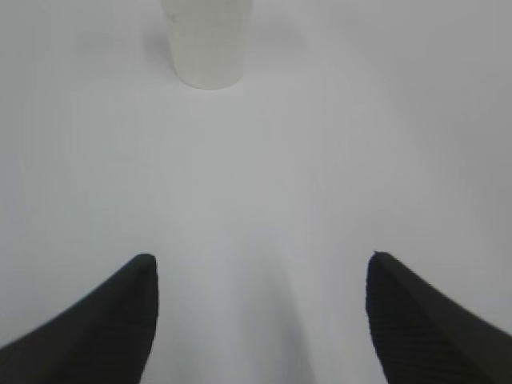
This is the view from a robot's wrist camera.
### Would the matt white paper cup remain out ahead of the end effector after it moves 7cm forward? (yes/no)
Yes.

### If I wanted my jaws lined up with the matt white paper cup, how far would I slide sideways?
Left 3.5cm.

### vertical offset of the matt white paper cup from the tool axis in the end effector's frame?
Up 7.1cm.

